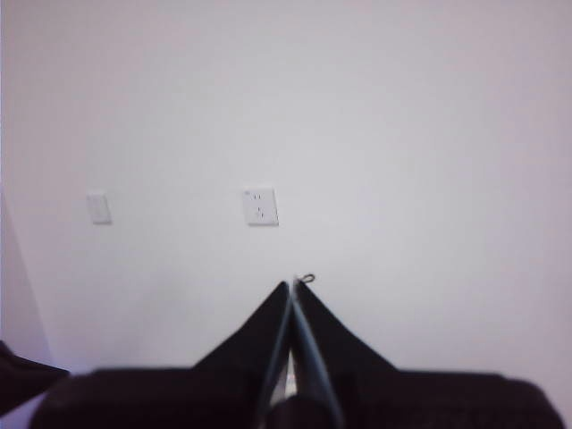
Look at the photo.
Operator: What depth would a depth sensor at the camera report for the spot at (x=116, y=174)?
Robot: Approx. 112.1 centimeters.
Operator: Which of these is closer to the viewer: the spot at (x=237, y=22) or the spot at (x=45, y=304)?
Robot: The spot at (x=237, y=22).
Operator: how far is the spot at (x=148, y=346) from the spot at (x=116, y=174) in real life
Robot: Approx. 53.6 centimeters.
Operator: What's the straight distance from the spot at (x=256, y=51) over to the spot at (x=336, y=340)?
Robot: Approx. 84.6 centimeters.
Operator: Could you estimate how far the spot at (x=336, y=340) is from the camera?
Robot: Approx. 9.2 centimeters.
Operator: From the camera, how far is the spot at (x=256, y=51)?
Robot: Approx. 84.8 centimeters.
